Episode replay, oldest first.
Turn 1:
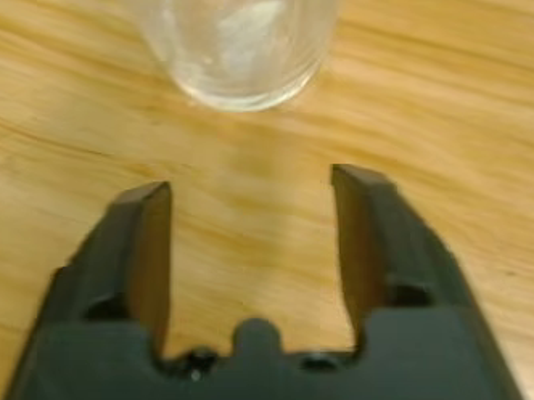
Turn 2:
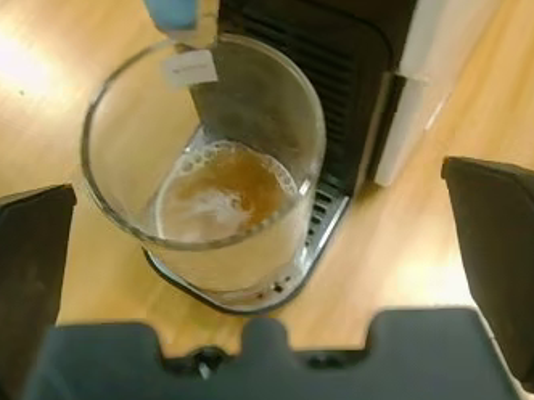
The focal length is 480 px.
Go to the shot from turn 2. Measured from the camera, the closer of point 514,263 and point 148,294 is point 514,263.
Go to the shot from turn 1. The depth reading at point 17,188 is 0.175 m.
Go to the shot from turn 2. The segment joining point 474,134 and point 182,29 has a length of 0.193 m.
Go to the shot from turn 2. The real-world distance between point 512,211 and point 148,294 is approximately 0.179 m.
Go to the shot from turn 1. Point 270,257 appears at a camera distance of 0.164 m.
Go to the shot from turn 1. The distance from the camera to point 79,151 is 0.176 m.
